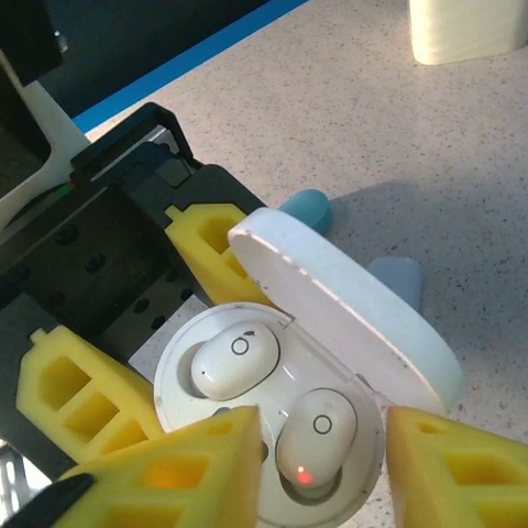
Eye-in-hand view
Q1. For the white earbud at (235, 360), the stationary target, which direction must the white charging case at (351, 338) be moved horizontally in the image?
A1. left

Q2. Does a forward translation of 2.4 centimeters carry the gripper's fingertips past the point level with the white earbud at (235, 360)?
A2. yes

